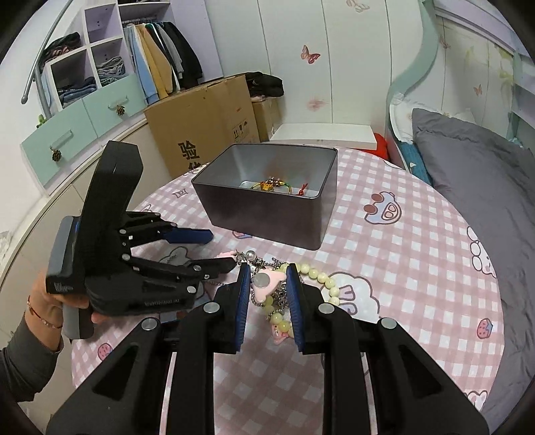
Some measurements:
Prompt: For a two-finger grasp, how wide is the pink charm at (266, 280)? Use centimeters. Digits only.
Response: 2.0

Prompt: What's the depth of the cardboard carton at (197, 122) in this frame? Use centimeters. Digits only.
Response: 77.3

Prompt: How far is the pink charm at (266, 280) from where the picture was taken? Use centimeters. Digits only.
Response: 12.3

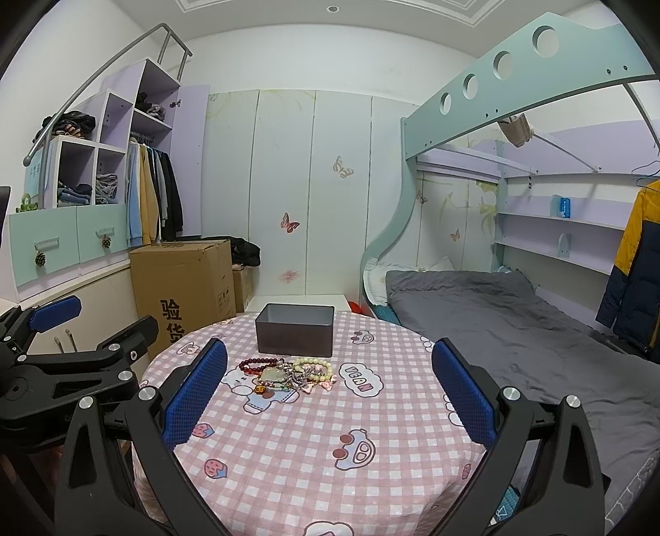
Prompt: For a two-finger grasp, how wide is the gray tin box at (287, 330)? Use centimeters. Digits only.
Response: 14.0

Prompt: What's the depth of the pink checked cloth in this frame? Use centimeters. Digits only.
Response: 23.1

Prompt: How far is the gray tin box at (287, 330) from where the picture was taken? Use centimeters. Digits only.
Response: 44.2

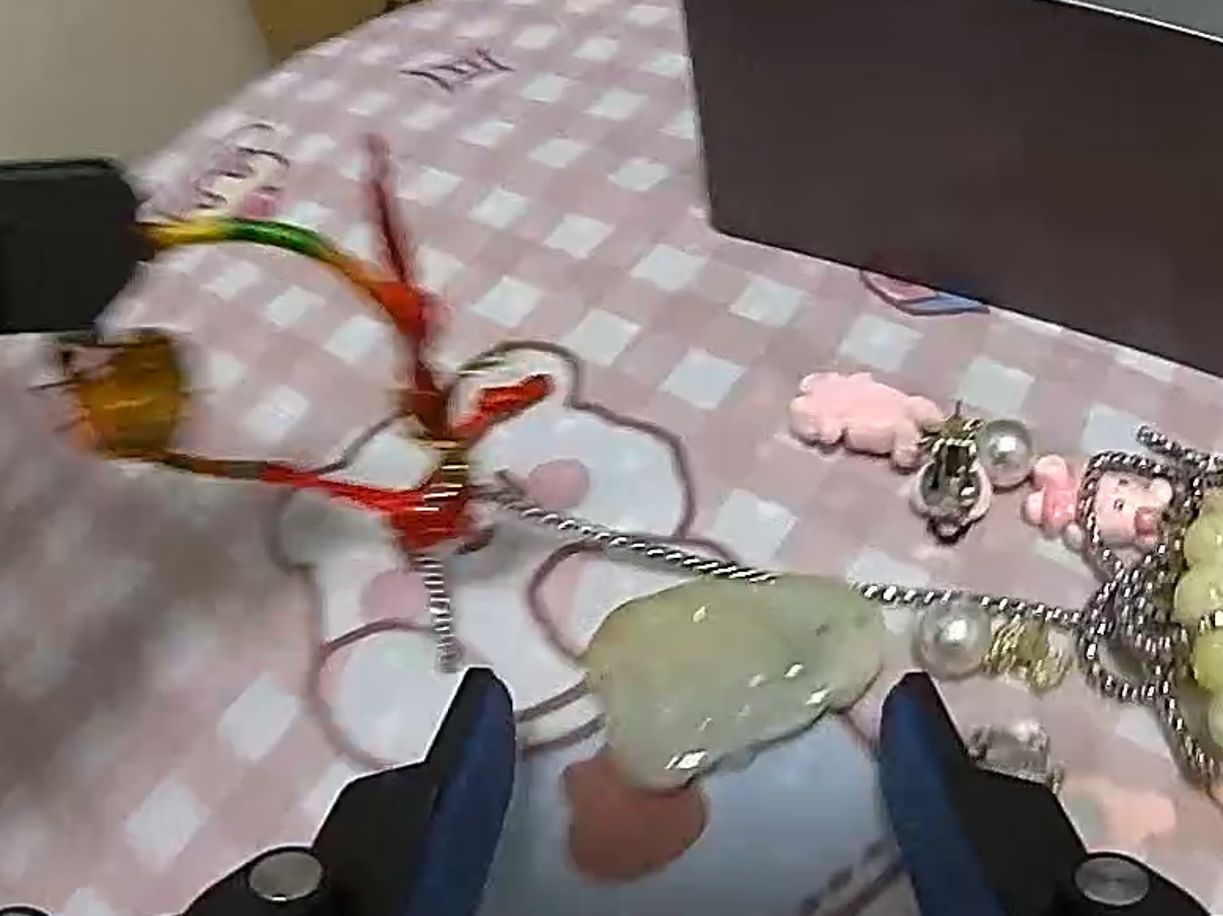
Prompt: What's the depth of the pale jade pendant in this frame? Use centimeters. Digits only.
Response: 13.7

